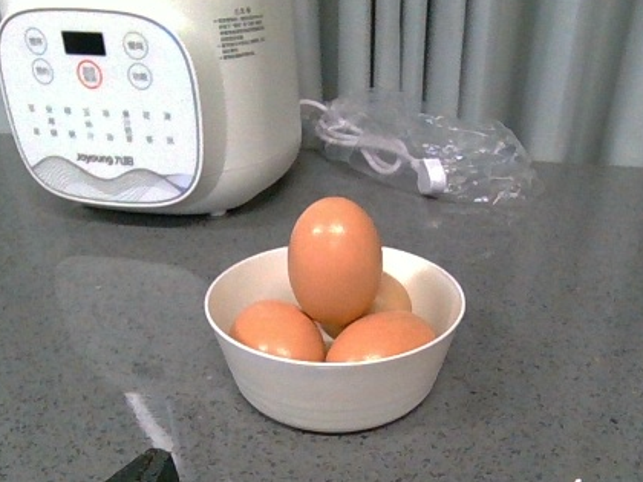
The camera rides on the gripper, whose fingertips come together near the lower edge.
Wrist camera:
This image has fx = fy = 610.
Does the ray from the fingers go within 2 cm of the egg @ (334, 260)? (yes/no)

No.

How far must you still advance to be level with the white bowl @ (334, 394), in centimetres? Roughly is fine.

13 cm.

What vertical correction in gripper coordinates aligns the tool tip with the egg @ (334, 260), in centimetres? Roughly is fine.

4 cm down.

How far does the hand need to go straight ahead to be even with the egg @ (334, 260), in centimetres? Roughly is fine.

17 cm.

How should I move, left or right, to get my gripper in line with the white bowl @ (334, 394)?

Left.

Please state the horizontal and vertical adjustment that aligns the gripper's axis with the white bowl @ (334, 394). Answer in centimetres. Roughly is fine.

2 cm to the left / 8 cm down.

